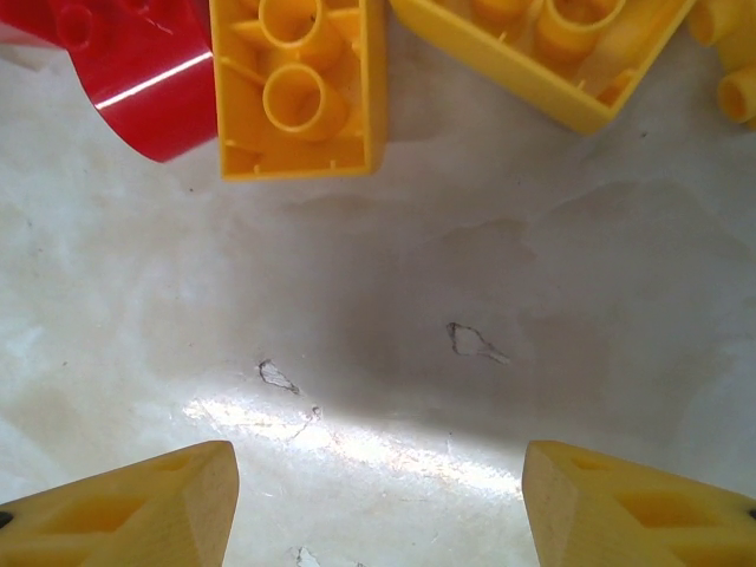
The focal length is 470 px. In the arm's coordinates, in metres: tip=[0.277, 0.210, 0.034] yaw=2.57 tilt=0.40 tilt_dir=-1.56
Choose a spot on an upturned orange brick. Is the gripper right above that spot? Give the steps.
Upturned orange brick: pixel (297, 89)
Spot straight below the gripper: (403, 416)
Gap right in the image ≈ -0.020 m
Gap up in the image ≈ 0.075 m
Image right, in the arm's axes = (cos(yaw), sin(yaw)) = (cos(2.57), sin(2.57)) = (-0.841, 0.541)
Image up, in the arm's axes = (-sin(yaw), cos(yaw)) = (-0.541, -0.841)
Move = gap right · image right + gap up · image up = -0.020 · (-0.841, 0.541) + 0.075 · (-0.541, -0.841) = (-0.024, -0.074) m
New position = tip + move = (0.277, 0.210) + (-0.024, -0.074) = (0.253, 0.136) m
Distance to move = √((-0.024)² + (-0.074)²) = 0.078 m
Lined up (within 0.02 m)? 0.078 ≥ 0.02, so no
